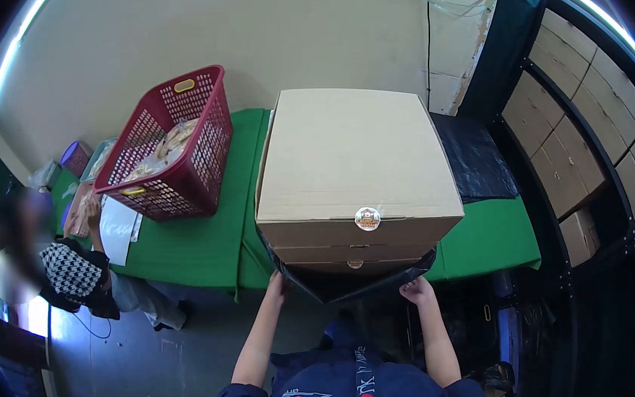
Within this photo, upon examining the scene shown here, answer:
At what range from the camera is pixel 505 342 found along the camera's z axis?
0.924 m

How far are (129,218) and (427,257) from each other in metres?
1.128

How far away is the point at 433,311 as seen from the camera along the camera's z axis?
44.5cm

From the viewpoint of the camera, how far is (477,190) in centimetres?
79.6

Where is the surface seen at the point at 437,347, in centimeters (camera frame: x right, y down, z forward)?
(25.7, 31.4, 36.8)

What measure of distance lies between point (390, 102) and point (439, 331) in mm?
503

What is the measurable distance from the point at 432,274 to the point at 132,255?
1106 mm

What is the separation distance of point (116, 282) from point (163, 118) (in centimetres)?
76.3

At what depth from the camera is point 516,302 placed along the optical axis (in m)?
0.778

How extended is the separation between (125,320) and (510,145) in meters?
2.648

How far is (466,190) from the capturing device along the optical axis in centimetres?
78.9

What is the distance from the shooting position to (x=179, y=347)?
1.125 meters

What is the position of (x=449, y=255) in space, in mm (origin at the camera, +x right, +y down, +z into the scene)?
(436, 186, 662)

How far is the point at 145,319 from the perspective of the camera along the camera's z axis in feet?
3.625

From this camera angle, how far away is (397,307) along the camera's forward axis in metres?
1.115

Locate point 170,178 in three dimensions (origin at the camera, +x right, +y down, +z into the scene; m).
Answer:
(-0.382, -0.055, 0.514)

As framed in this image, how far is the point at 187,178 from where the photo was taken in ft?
1.837
